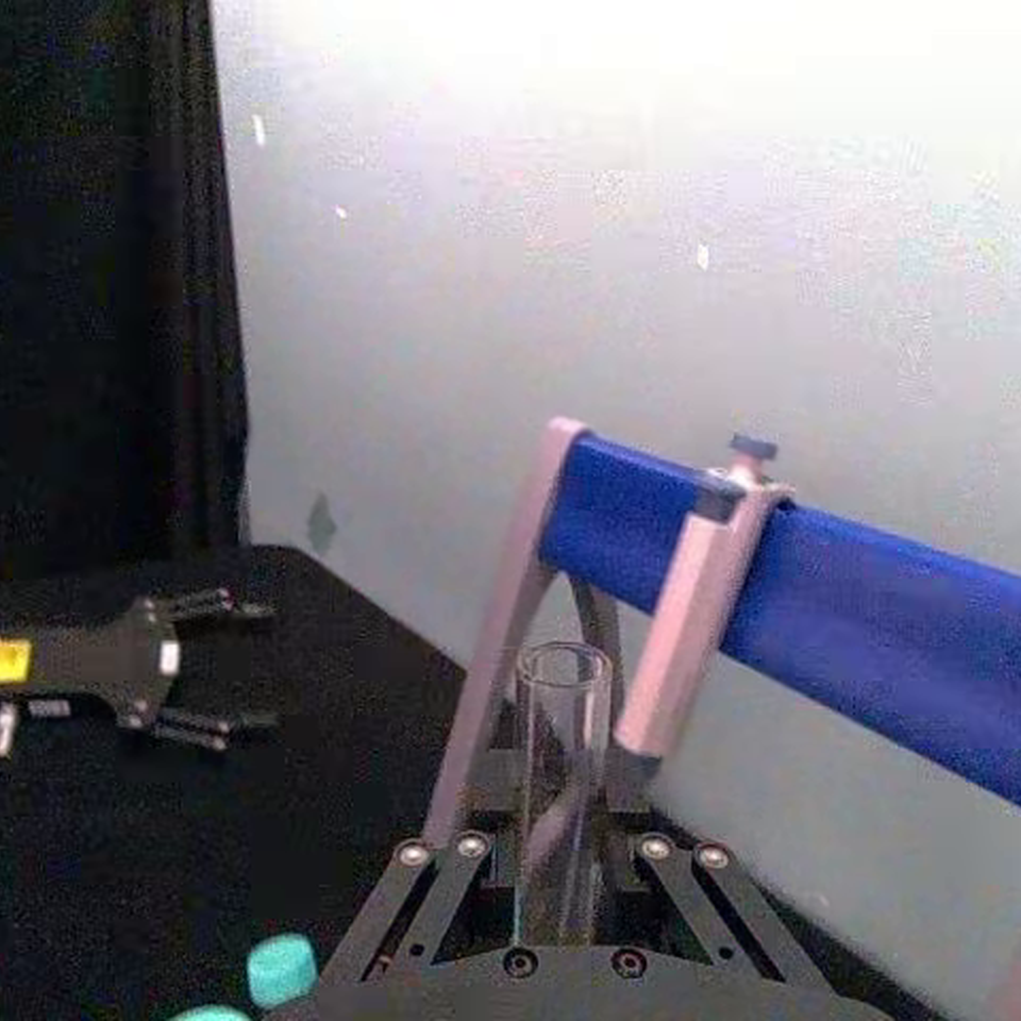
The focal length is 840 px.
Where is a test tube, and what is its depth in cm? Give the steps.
Location: (554, 713)
Opposite edges: (523, 793), (599, 793)
Apparent size = 599 - 523 = 76 px
Actual size ≈ 1.3 cm
Depth = focal length × actual size / apparent size = 840 × 1.3 / 76 = 14.4 cm
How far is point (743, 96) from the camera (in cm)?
44.0
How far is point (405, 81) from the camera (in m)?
0.674
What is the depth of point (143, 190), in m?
0.942
